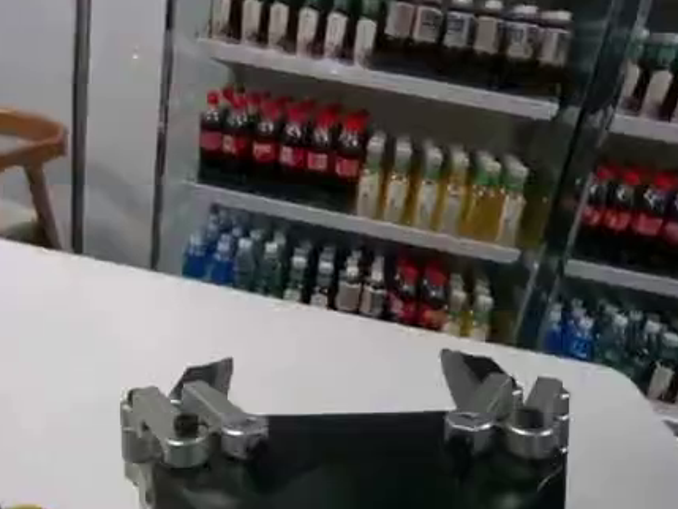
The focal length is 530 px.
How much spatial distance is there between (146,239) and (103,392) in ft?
5.771

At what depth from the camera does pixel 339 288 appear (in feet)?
4.603

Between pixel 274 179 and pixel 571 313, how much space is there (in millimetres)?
874

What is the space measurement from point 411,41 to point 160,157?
0.669m

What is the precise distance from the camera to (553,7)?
1.423m

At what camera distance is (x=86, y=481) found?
337 millimetres

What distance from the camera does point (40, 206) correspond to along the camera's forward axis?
5.110 ft

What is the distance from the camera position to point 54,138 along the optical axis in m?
1.569

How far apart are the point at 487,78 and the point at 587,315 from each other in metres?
0.689

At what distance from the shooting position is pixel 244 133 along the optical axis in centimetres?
134.4

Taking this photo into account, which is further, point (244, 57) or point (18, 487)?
point (244, 57)

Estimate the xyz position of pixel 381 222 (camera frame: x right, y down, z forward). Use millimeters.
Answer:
(107, -82, 1342)

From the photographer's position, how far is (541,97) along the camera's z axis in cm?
125.9

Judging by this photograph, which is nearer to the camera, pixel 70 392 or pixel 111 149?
pixel 70 392

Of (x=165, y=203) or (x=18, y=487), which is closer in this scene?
(x=18, y=487)

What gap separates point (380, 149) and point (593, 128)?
482 millimetres

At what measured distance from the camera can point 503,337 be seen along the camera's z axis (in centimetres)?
135.3

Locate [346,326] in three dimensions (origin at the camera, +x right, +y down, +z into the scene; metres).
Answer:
(0.008, 0.084, 0.615)

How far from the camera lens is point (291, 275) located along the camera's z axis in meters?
1.428

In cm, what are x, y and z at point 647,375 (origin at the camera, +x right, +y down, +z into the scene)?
(82.3, 32.3, 140.4)

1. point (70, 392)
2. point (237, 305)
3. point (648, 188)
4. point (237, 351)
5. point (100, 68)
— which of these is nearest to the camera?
point (70, 392)

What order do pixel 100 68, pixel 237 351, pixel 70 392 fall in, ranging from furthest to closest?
pixel 100 68
pixel 237 351
pixel 70 392

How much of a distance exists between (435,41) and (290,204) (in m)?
0.526
